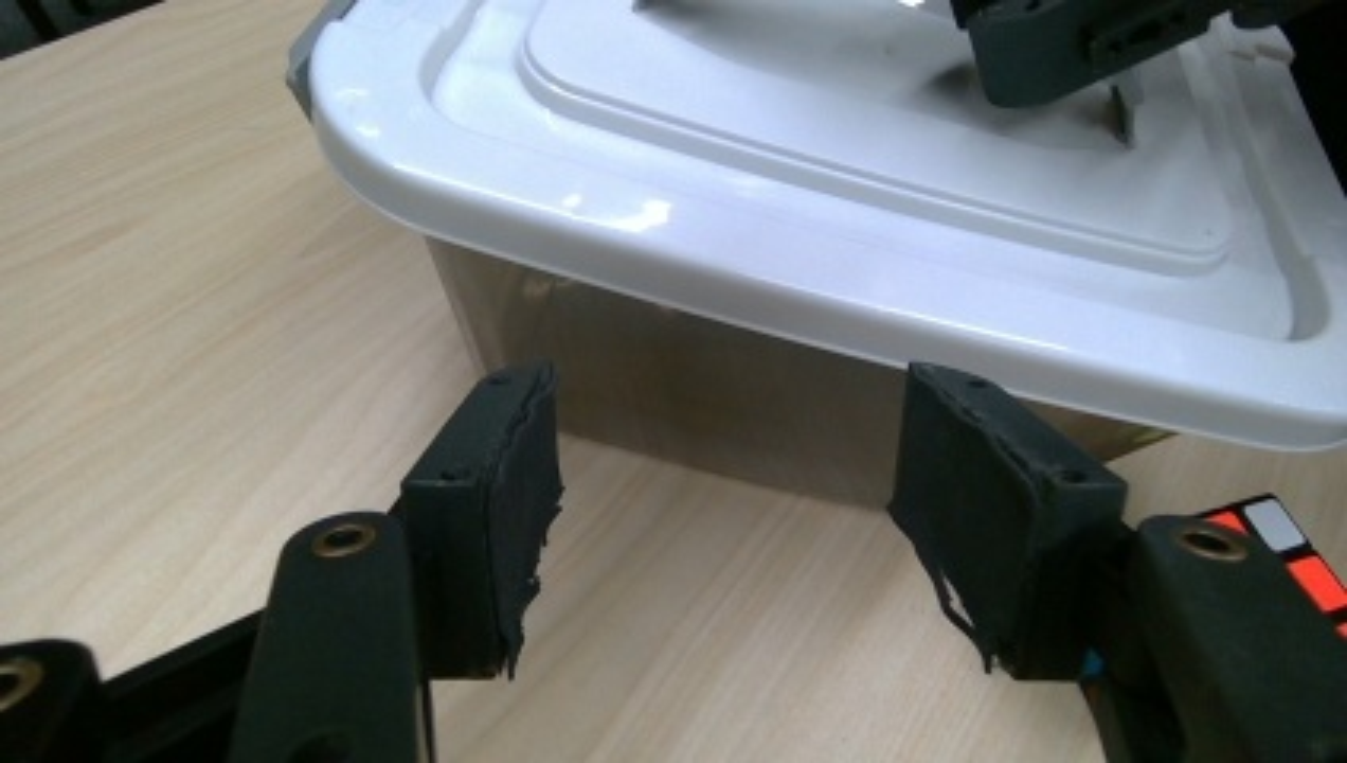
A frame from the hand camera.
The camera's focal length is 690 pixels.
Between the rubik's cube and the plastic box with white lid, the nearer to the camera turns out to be the plastic box with white lid.
